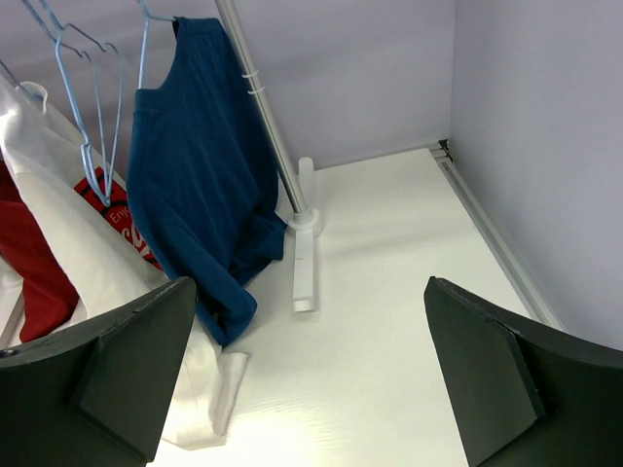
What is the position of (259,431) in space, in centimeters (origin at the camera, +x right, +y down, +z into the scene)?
(-5.5, 22.6, 43.1)

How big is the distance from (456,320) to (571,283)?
44.2cm

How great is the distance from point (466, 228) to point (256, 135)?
372mm

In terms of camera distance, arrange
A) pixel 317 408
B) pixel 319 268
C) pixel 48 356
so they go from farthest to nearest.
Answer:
1. pixel 319 268
2. pixel 317 408
3. pixel 48 356

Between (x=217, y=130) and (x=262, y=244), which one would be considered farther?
(x=262, y=244)

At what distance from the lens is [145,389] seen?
106mm

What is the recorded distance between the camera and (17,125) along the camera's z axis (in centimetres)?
35.2

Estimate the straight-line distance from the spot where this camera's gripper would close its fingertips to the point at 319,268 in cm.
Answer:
44.4

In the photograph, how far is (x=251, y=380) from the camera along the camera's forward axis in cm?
47.7

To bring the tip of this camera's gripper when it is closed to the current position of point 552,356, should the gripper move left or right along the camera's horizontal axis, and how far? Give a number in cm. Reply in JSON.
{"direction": "right", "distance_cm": 4.6}

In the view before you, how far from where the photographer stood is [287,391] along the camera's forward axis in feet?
1.50

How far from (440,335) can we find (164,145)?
37.4 cm

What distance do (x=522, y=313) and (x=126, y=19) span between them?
2.384 feet

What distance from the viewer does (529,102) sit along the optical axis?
480mm

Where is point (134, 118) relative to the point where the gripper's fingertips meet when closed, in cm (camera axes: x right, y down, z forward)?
(-17.5, -13.6, 23.6)

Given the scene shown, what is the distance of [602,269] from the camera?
1.324 ft

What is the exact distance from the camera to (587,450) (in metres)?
0.07

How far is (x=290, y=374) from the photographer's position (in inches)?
18.64

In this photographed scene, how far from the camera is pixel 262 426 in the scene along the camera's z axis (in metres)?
0.43

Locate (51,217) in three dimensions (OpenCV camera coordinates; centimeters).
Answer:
(-23.7, -1.3, 35.0)

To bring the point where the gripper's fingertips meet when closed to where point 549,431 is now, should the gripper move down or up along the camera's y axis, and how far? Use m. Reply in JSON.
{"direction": "down", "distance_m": 0.017}

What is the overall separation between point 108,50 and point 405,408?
70.5 centimetres

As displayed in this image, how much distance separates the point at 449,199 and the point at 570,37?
299 millimetres

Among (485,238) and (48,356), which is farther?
(485,238)

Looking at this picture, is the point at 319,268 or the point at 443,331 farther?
the point at 319,268

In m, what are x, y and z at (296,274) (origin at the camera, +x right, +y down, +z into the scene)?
(-0.017, 0.063, 0.568)

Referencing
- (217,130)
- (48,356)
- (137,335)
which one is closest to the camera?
(48,356)
